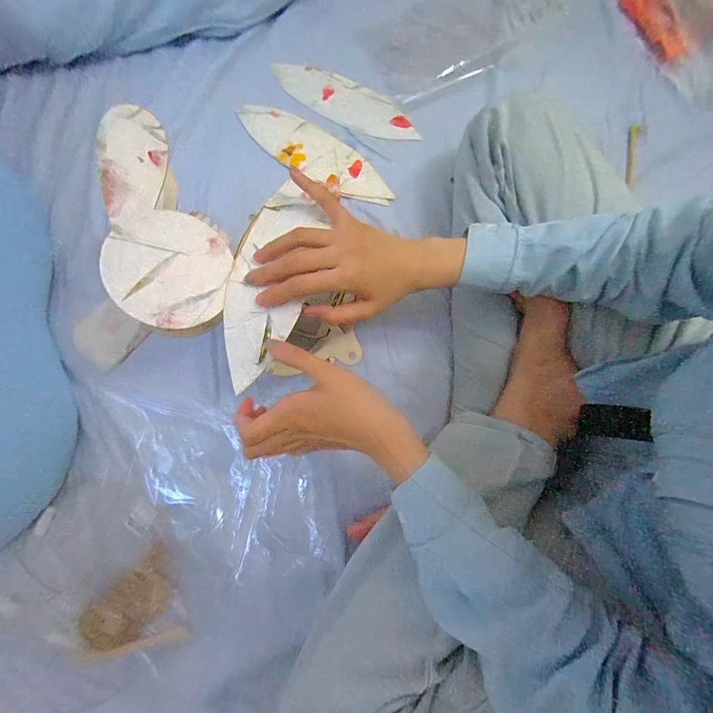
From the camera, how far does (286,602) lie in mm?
384

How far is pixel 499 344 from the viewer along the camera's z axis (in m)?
0.425

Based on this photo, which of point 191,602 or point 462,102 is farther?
point 462,102

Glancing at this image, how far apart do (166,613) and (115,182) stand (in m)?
0.459

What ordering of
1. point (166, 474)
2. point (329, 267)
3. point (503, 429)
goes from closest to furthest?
point (329, 267), point (503, 429), point (166, 474)

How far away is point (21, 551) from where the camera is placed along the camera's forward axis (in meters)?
0.400

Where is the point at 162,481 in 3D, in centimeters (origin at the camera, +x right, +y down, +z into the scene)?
(-24.5, 15.9, 42.3)

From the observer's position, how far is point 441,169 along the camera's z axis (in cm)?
52.7

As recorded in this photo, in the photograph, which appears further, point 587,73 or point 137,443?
point 587,73

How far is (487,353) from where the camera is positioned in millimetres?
433

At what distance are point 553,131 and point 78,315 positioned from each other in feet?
2.166

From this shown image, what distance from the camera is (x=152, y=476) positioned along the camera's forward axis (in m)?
0.426

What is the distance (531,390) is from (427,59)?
66.8 cm

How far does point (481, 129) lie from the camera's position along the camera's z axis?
0.410 meters

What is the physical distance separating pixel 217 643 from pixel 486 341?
18.92 inches

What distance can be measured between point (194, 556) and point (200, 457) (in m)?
0.116

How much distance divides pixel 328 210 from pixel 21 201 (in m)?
0.623

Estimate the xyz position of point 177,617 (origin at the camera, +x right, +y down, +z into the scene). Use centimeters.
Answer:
(-20.8, 30.3, 38.9)

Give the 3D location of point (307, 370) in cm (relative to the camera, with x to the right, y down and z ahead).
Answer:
(-4.4, 1.2, 29.8)

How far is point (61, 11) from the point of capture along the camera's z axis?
1.644ft

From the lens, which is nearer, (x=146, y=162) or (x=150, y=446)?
(x=146, y=162)

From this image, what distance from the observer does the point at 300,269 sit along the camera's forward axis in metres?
0.301

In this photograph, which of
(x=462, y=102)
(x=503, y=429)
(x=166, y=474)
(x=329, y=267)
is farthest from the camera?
(x=462, y=102)
